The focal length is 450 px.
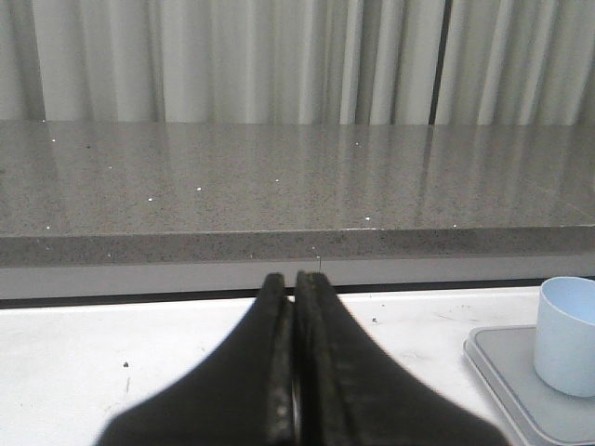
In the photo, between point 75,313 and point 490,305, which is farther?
point 490,305

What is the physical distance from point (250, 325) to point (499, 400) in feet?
1.309

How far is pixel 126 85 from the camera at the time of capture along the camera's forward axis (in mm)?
1092

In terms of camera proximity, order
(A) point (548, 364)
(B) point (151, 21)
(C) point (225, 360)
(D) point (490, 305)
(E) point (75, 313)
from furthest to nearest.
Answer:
(B) point (151, 21) > (D) point (490, 305) > (E) point (75, 313) > (A) point (548, 364) > (C) point (225, 360)

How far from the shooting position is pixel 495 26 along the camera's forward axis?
1.127m

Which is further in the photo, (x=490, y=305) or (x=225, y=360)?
(x=490, y=305)

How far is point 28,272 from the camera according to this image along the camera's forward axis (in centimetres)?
54.6

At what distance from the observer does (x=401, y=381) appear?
0.069 metres

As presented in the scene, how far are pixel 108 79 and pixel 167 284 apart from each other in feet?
2.350

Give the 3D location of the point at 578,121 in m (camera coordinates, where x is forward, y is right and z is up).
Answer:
(1.238, 0.755, 0.219)

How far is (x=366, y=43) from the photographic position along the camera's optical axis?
1.135m

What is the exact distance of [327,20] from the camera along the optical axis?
1100mm

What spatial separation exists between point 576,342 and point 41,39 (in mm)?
1140

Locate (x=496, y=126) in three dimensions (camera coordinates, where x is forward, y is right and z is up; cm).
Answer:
(121.0, 52.3, 19.9)

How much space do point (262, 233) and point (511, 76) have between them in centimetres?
94.9

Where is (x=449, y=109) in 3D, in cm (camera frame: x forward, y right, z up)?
(119.4, 39.4, 24.3)

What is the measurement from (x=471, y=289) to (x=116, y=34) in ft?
3.016

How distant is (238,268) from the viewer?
1.884 ft

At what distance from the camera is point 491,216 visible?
0.616 metres

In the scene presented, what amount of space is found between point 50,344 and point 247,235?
0.794ft

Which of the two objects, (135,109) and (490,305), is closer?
(490,305)

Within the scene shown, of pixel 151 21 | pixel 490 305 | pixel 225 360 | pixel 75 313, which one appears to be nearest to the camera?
pixel 225 360

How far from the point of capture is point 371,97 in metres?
1.179
